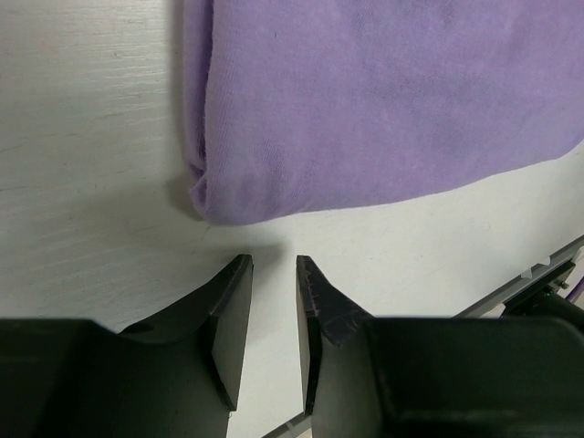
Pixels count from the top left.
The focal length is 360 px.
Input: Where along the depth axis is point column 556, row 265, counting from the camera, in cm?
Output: Approx. 48.6 cm.
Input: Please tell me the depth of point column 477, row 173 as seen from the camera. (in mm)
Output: Approx. 212 mm.
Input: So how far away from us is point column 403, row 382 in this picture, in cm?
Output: Approx. 3.1 cm.
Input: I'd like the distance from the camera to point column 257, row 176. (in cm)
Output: Approx. 12.0 cm.
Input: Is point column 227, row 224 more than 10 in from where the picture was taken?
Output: No.
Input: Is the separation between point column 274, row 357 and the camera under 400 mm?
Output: Yes.
